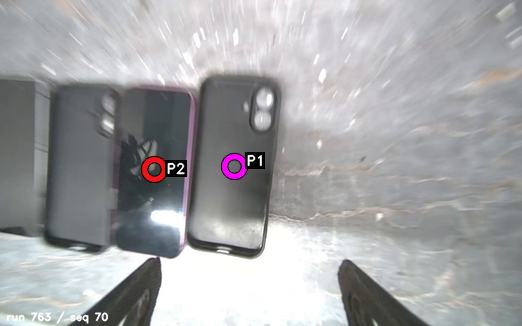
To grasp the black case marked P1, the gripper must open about 7.4 centimetres.
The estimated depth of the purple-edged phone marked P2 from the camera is 17.1 centimetres.
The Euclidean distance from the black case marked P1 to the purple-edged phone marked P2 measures 7.6 centimetres.
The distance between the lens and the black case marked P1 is 16.8 centimetres.
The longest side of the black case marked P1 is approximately 15.5 centimetres.
